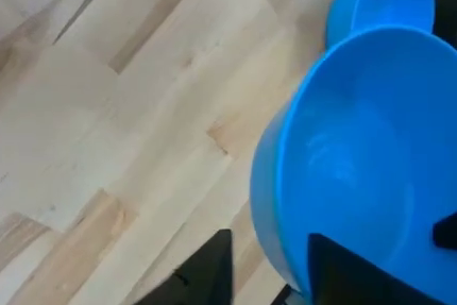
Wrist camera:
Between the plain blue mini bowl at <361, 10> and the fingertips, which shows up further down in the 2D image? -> the fingertips
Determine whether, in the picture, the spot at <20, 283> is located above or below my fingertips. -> below
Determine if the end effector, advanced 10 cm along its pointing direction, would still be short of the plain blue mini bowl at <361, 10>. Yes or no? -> yes
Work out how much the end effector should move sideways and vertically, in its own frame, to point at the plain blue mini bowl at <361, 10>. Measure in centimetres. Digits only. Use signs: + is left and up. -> (-11.2, 10.7)
